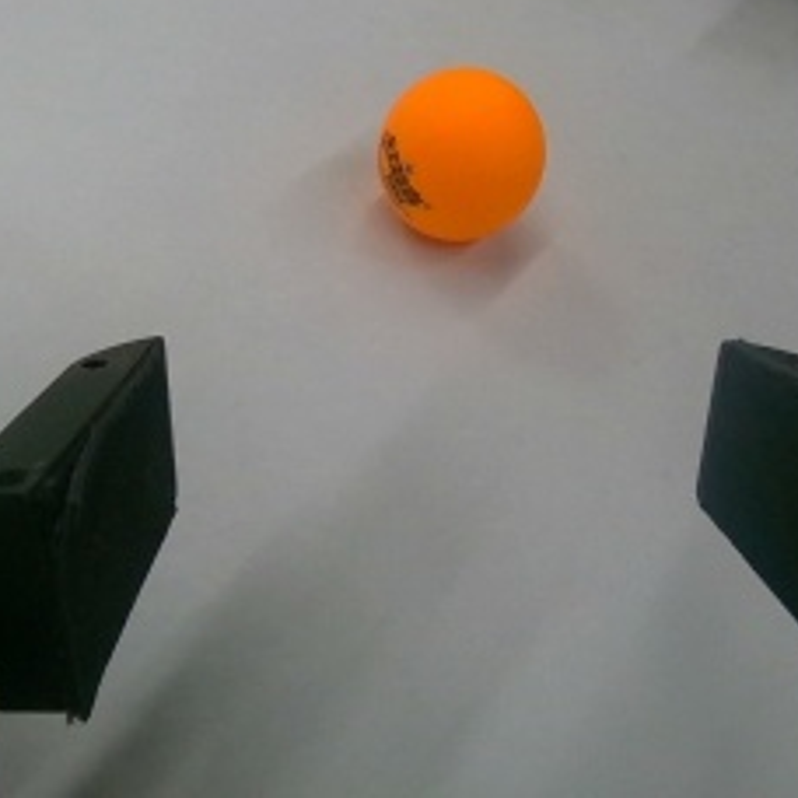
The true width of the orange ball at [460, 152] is 0.038 metres.
